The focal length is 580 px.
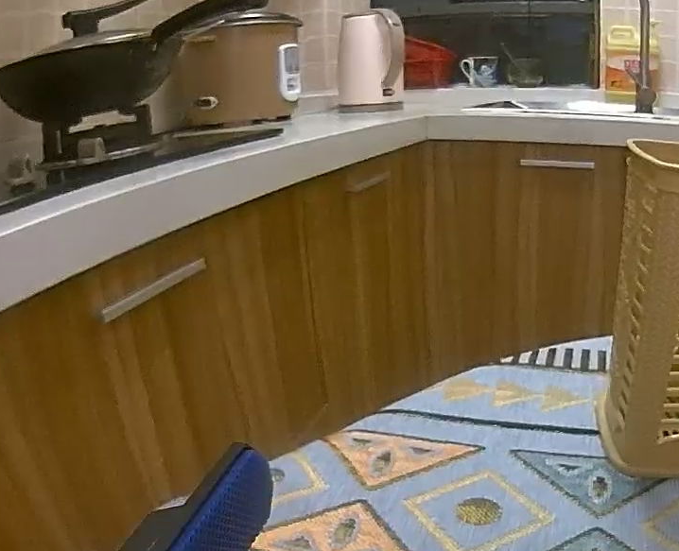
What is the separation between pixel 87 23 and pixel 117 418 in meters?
0.598

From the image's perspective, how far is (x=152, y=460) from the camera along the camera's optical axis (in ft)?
1.781

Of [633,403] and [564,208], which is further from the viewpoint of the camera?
[564,208]

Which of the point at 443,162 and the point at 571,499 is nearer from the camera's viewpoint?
the point at 571,499

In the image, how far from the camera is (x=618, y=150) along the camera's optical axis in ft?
3.199

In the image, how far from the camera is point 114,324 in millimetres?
494

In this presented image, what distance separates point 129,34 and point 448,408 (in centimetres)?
65.2

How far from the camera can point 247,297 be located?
2.242ft

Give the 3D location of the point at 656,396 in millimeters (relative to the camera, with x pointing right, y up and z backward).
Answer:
(136, -54, -223)

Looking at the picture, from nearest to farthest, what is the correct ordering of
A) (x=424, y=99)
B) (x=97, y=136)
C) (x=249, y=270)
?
(x=249, y=270)
(x=97, y=136)
(x=424, y=99)

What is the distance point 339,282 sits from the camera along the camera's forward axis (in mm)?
893

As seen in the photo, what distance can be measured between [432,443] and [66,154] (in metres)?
0.693

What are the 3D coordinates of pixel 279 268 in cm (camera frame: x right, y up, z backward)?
(-7.7, 0.8, -73.9)

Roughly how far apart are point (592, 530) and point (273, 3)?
5.336ft

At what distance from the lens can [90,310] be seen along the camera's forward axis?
0.464 metres

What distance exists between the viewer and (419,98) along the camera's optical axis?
4.877 feet

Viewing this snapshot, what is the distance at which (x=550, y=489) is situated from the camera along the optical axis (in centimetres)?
23.9

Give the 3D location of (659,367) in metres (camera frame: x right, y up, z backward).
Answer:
(0.134, -0.040, -0.218)

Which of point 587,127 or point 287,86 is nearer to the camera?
point 587,127

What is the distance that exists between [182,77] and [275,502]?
3.745 ft

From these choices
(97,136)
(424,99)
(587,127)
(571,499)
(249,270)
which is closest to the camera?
(571,499)

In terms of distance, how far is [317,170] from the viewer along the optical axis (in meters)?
0.765

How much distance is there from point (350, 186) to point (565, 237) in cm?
47.0
